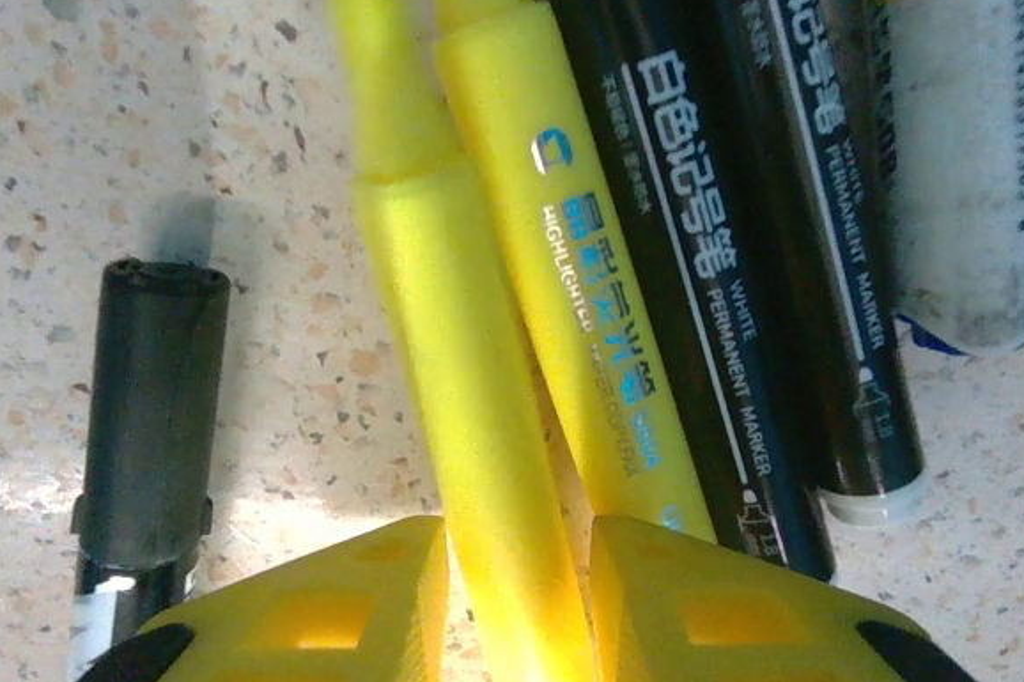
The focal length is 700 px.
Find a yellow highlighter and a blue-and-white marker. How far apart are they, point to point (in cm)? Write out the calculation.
Yellow highlighter: at (454, 394), depth ~ 8.3 cm
Blue-and-white marker: at (977, 93), depth ~ 7.5 cm
Difference across the image ~ 6.7 cm
Depth difference = 8.3 - 7.5 = 0.8 cm
Straight-line distance = sqrt(difference across the image**2 + depth difference**2) = sqrt(6.7**2 + 0.8**2) = 6.7 cm
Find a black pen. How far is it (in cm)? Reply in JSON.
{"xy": [153, 394], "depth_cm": 8.7}
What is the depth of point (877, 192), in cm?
9.2
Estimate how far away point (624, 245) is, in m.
0.08
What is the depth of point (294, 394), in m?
0.10
